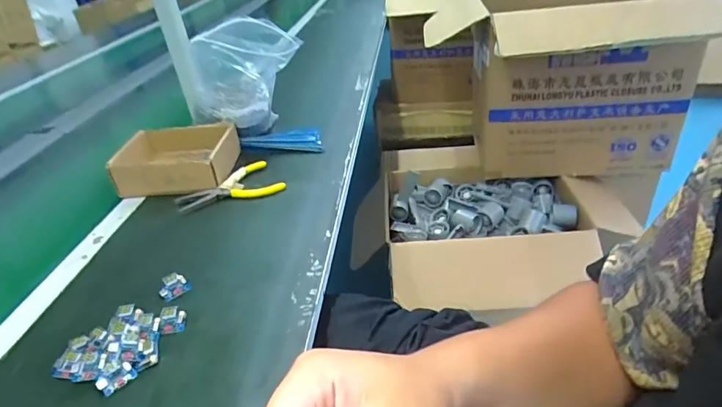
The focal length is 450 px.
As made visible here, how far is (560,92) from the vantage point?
44.15 inches

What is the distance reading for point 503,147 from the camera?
124.3cm

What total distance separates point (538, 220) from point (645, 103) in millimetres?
386

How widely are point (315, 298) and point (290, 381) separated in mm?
263

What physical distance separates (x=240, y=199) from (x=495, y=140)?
80.3 centimetres

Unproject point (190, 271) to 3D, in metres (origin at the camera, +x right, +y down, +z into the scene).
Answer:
(-0.199, 0.079, 0.526)

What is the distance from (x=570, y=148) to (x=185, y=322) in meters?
1.10

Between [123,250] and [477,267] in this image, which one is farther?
[477,267]

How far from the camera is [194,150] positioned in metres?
0.80

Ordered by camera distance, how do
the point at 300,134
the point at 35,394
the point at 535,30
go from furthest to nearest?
the point at 535,30, the point at 300,134, the point at 35,394

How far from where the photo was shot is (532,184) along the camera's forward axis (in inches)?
51.33

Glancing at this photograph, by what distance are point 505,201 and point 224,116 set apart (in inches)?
31.28

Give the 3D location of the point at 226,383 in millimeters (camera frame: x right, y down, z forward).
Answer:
(-116, 155, 389)

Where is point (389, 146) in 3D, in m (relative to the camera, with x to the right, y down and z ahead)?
(0.106, -0.208, 1.652)

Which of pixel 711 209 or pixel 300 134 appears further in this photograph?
pixel 300 134

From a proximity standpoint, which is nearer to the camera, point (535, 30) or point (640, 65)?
point (535, 30)

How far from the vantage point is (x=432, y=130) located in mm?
1907

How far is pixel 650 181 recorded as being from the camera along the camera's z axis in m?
1.31

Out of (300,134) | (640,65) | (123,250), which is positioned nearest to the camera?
(123,250)

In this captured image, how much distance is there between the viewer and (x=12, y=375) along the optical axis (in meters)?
0.43

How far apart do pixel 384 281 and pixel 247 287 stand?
2.491ft

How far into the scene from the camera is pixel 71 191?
1905 millimetres

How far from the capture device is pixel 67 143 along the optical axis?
1871 millimetres
